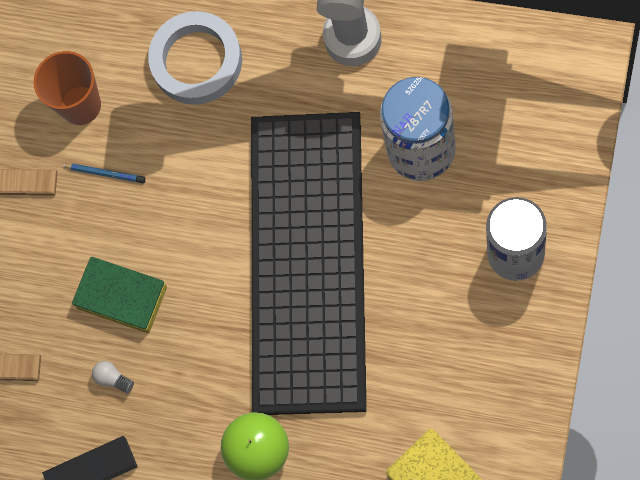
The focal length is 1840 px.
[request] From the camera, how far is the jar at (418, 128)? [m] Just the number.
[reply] 2.02
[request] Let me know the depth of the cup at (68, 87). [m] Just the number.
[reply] 2.22
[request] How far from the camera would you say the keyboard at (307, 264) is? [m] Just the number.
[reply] 2.13
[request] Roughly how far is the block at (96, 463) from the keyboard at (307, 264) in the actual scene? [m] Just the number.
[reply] 0.33
